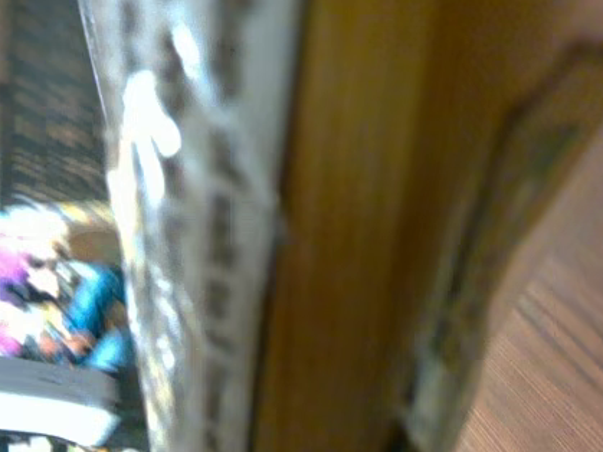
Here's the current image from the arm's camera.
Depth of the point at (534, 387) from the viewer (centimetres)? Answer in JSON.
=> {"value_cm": 26.5}
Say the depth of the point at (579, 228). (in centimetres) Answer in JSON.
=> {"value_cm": 24.9}
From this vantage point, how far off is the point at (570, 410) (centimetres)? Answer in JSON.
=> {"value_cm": 24.8}
